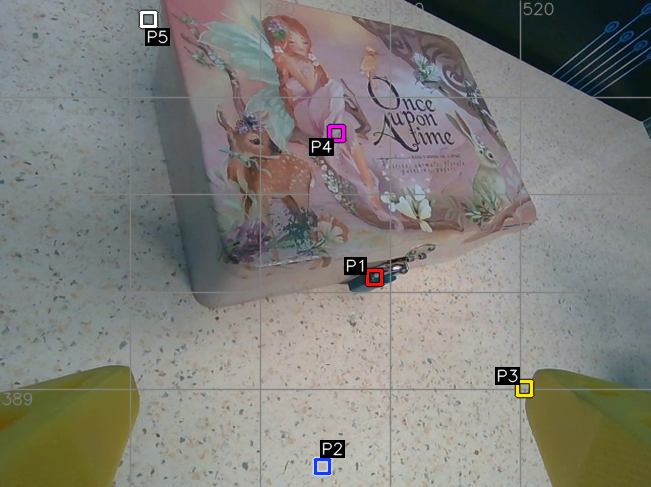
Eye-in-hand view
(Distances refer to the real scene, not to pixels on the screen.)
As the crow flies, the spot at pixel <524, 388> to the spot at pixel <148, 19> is 43.7 cm.
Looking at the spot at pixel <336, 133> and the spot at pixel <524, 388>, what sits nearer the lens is the spot at pixel <336, 133>.
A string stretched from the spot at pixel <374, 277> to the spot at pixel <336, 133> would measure 9.8 cm.
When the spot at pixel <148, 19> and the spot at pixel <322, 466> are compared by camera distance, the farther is the spot at pixel <148, 19>.
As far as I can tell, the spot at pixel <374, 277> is 26.7 cm from the camera.
